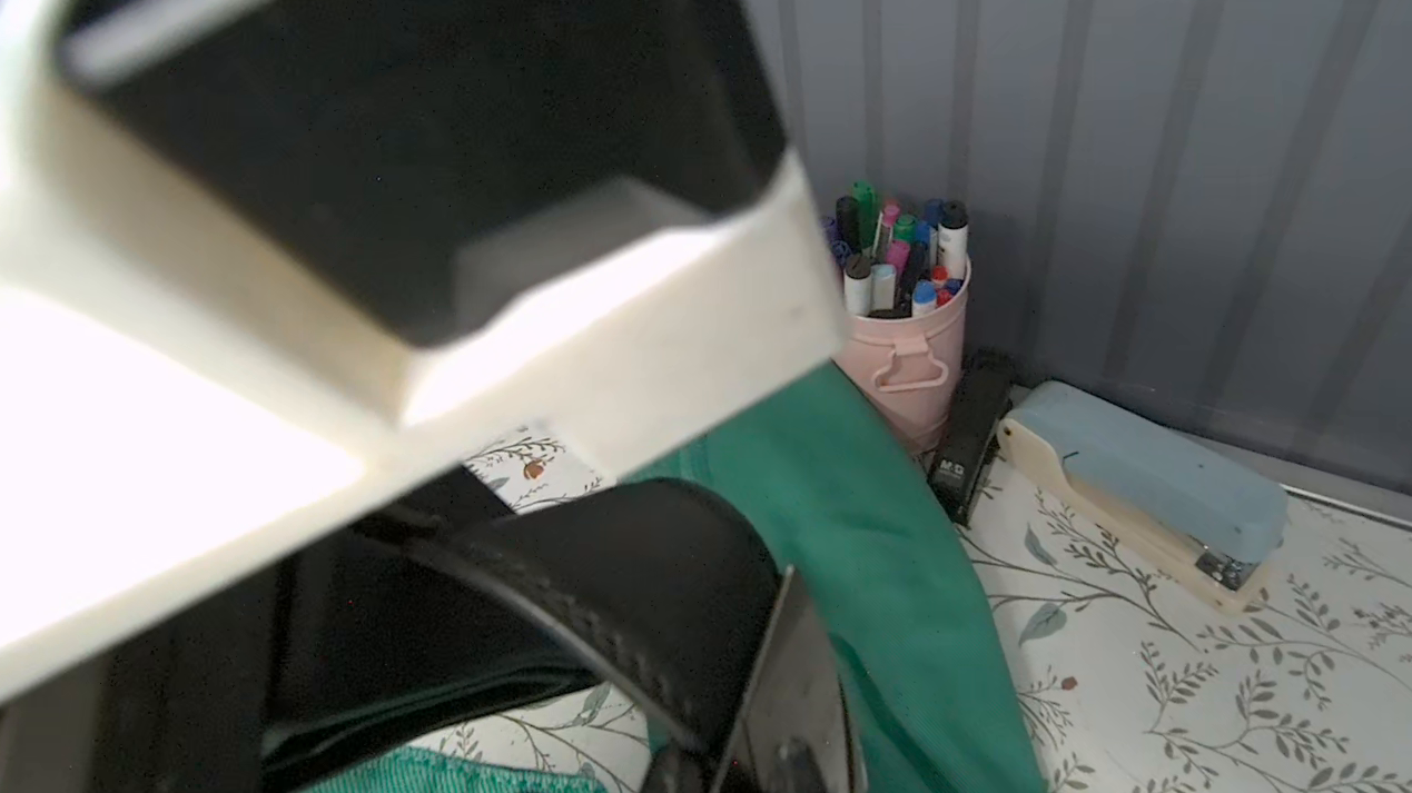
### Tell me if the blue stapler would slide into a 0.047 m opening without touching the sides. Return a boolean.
false

